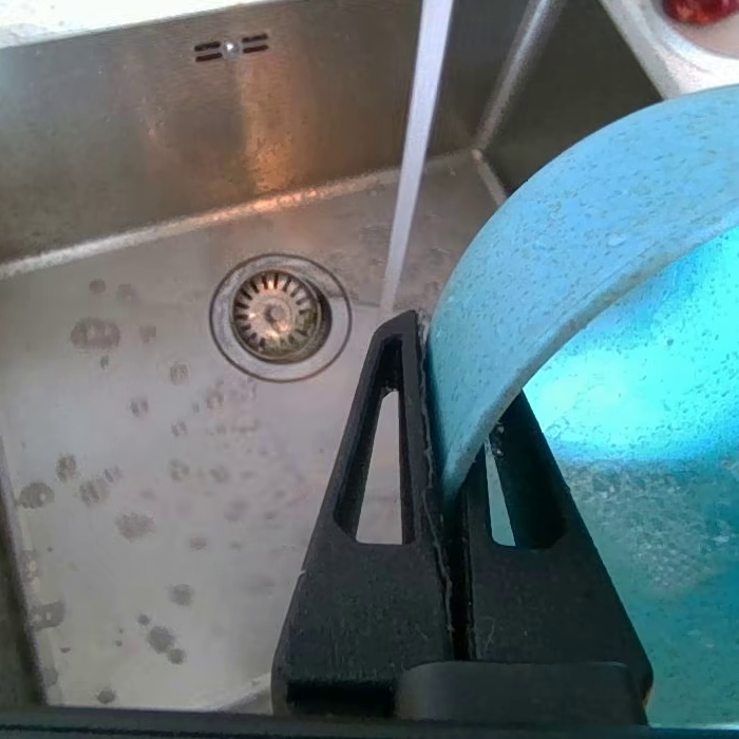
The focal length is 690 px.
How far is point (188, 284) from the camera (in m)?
0.602
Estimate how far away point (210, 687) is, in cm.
47.5
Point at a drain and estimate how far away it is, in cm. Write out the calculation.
Pixel: (281, 304)
Endpoints: (210, 317), (349, 317)
Apparent size = 349 − 210 = 139 px
Physical size ≈ 12.2 cm
Distance from the camera = focal length × physical size / apparent size = 690 × 12.2 / 139 = 60.6 cm
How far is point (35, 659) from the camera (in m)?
0.462
